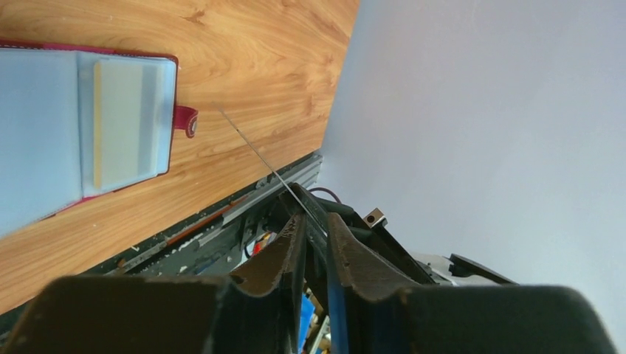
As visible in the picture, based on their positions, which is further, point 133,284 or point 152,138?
point 152,138

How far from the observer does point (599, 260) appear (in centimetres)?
71.5

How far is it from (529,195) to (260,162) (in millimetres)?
621

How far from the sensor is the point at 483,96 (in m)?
0.703

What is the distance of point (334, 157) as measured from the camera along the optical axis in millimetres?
843

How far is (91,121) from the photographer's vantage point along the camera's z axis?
0.201 metres

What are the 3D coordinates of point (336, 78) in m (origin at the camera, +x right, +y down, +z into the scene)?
(0.039, -0.229, 0.718)

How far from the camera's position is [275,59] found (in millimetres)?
419

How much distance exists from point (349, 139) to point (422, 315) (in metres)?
0.796

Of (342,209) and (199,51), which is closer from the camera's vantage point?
(342,209)

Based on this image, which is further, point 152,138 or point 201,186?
point 201,186

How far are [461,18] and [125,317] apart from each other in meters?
0.807

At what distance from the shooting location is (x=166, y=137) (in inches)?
10.50

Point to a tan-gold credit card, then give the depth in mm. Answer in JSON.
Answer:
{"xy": [126, 122], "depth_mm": 225}

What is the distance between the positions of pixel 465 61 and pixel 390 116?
0.648 feet

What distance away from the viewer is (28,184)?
17.6 cm

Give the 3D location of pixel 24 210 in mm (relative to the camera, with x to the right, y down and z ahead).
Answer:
(-165, 17, 177)

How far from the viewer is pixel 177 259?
0.365 m
